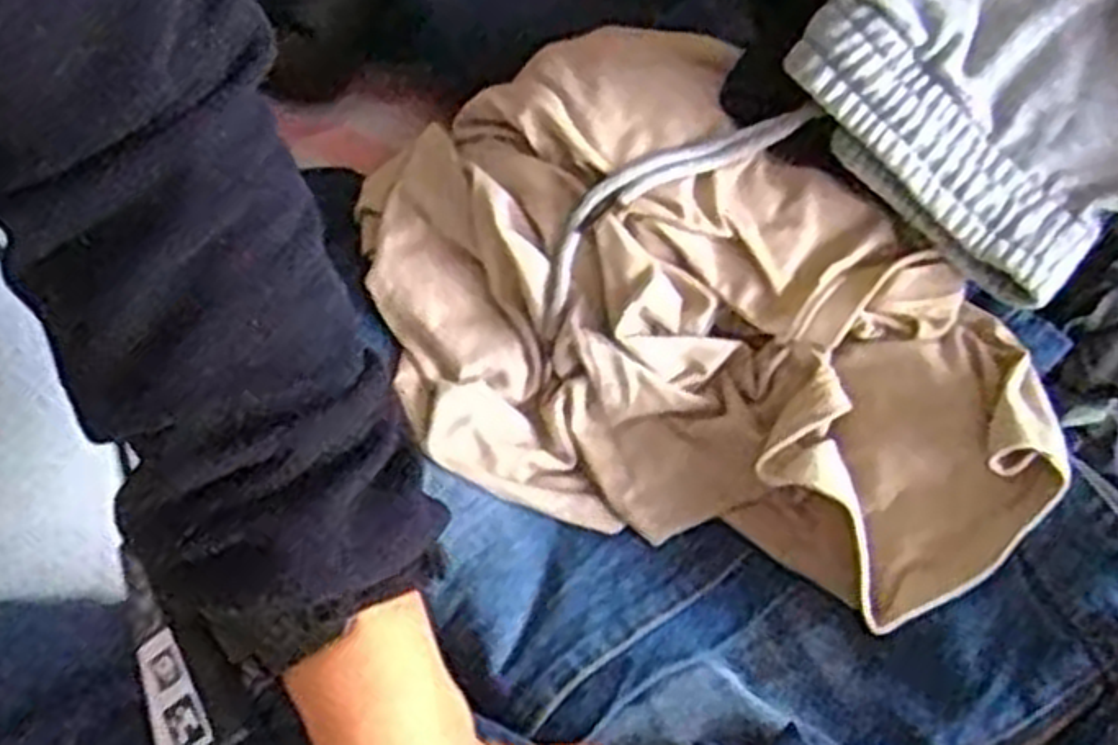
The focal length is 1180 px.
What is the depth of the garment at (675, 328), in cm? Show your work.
Edges: (461, 105), (952, 601)
Physical span: about 30.6 cm
Apparent span = sqrt((952 - 461)^2 + (601 - 105)^2) = 698 px
Depth = focal length * physical span / apparent span = 1180 * 30.6 / 698 = 51.7 cm
